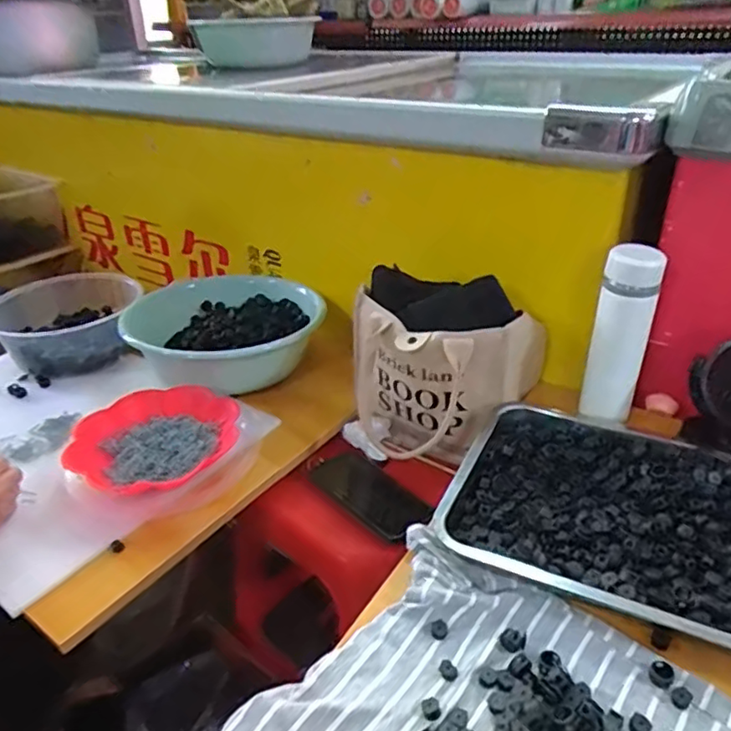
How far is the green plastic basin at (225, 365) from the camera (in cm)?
97.1
